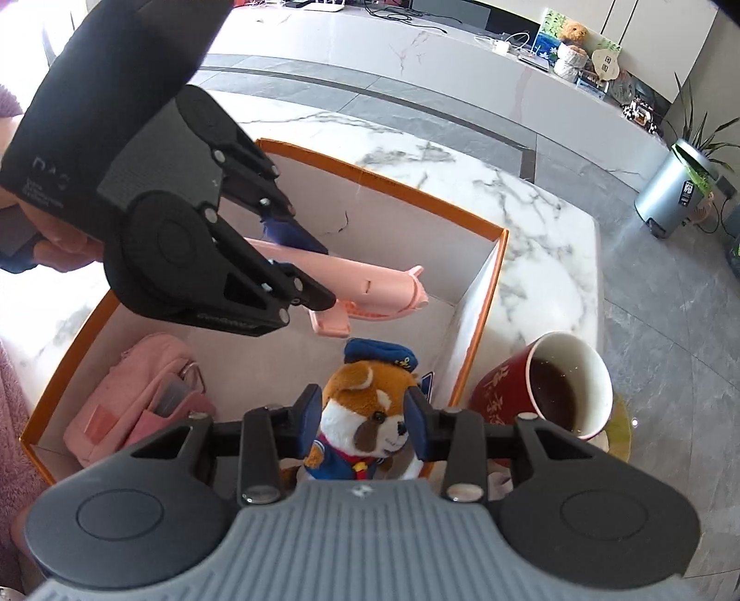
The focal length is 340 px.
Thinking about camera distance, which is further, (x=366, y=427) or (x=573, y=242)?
(x=573, y=242)

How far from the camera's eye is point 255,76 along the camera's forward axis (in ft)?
4.507

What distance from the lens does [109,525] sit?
37mm

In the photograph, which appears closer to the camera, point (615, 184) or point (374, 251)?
point (374, 251)

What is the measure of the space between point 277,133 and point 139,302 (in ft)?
1.422

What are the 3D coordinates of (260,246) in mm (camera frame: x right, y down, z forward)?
(-63, -38, 197)

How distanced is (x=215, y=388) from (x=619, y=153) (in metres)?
1.779

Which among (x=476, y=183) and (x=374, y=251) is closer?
(x=374, y=251)

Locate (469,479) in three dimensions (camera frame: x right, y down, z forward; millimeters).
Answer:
(20, 33, 61)

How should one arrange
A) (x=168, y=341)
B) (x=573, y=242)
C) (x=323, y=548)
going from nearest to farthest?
(x=323, y=548), (x=168, y=341), (x=573, y=242)

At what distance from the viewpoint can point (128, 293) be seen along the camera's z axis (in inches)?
4.02

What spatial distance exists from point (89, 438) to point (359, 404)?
16.9cm

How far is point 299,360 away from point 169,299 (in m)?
0.186

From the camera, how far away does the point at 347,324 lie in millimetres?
240

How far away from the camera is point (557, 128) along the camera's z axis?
1254mm

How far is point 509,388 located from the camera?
21.8cm

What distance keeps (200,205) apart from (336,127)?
40.3cm

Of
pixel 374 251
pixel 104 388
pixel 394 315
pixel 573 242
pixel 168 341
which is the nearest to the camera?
pixel 104 388

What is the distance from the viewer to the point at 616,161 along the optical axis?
3.959 feet

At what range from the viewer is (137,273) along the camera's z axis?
0.099m

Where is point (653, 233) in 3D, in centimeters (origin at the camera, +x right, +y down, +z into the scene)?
(126.2, -34.4, 110.2)

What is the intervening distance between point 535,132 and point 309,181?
1535 mm

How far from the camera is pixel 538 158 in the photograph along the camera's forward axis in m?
1.213
